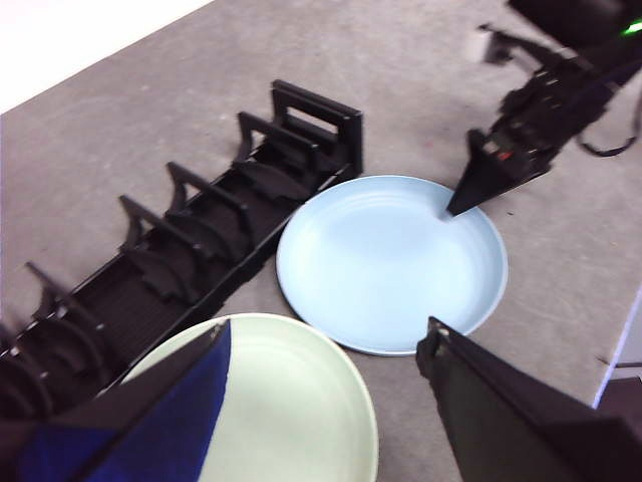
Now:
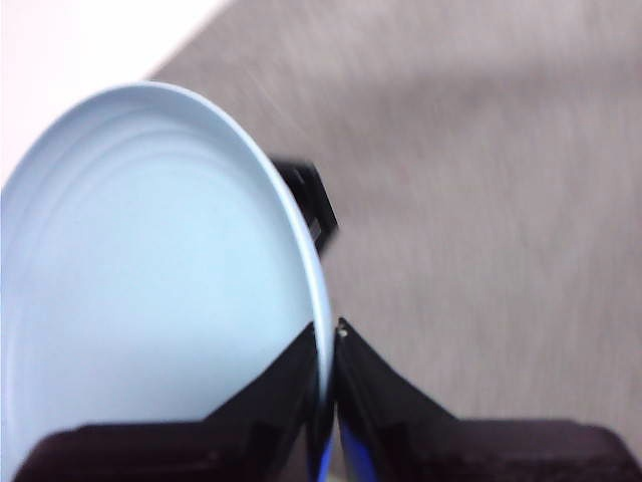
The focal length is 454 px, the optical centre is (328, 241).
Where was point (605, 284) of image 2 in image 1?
[560, 264]
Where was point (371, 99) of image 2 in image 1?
[415, 74]
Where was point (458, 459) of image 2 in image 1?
on the gripper
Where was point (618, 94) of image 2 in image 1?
[618, 128]
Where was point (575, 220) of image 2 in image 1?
[553, 214]
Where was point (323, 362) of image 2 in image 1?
moved
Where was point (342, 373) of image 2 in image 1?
on the gripper
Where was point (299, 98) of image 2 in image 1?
[352, 55]
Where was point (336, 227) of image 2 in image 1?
[361, 170]
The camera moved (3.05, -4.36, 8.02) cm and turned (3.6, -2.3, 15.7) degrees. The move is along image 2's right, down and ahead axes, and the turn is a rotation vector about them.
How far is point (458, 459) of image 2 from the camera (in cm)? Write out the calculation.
In image 1: it moves with the camera, so can't triangulate
Estimated depth ≈ 5.2 cm
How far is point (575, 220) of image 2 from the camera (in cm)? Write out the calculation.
In image 1: (553, 214)
Lens distortion: small
Corrected for the turn = (553, 214) rotated by (-3.6, 2.3, -15.7) degrees = (562, 179)
Shift in y = 179 − 220 = -41 px
Pixels from centre = 179 − 241 = -62 px
Depth = (focal length × move down − pixels from centre × move ahead) / shift = (454 × (-4.36) − (-62) × 8.02) / (-41) = (-1979.44 − (-497.24)) / (-41) = -1482.2 / (-41) = 36.2 cm
